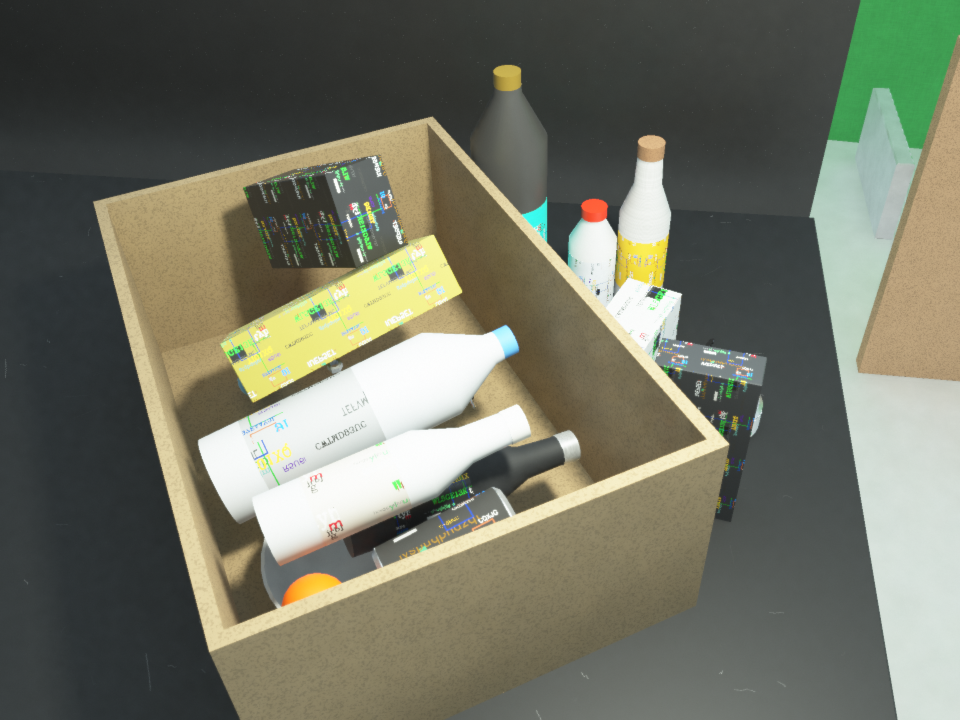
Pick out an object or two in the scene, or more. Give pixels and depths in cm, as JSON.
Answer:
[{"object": "box", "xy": [327, 215], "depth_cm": 88.8}]

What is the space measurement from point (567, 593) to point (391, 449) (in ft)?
0.60

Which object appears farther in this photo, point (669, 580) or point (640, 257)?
point (640, 257)

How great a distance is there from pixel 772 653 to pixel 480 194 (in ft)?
1.79

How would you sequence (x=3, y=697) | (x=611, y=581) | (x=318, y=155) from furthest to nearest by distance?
(x=318, y=155), (x=3, y=697), (x=611, y=581)

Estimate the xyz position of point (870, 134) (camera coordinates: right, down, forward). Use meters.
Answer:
(1.207, -0.697, 2.832)

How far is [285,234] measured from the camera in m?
0.96

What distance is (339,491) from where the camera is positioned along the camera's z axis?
72.6 centimetres

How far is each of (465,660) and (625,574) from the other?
0.15 meters

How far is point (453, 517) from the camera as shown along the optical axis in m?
0.77

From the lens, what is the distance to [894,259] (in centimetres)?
203.5

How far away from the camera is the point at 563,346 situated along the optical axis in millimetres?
918

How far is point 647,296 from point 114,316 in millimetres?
689

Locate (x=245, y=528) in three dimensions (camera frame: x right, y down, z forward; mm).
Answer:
(-238, 171, 932)

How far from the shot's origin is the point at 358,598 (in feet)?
2.03

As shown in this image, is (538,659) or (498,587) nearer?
(498,587)

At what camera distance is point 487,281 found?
1075mm

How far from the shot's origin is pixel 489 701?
787 millimetres
